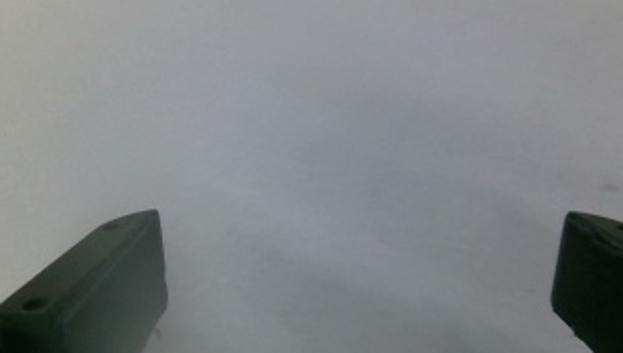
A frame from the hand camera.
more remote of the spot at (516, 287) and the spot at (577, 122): spot at (577, 122)
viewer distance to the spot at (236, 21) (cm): 19
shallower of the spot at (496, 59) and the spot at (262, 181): spot at (262, 181)
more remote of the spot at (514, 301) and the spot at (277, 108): spot at (277, 108)
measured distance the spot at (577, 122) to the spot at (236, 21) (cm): 14
